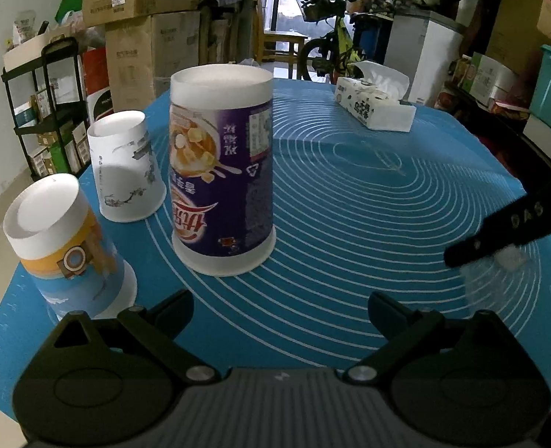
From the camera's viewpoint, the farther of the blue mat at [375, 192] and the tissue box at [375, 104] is the tissue box.
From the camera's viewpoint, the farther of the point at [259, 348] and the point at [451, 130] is the point at [451, 130].
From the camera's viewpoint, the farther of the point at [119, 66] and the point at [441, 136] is the point at [119, 66].
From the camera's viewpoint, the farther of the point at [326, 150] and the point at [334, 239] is the point at [326, 150].
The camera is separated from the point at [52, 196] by 0.104 m.
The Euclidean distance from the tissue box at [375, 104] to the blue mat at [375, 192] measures 0.177 m.
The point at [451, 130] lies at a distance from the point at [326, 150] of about 0.357 m.
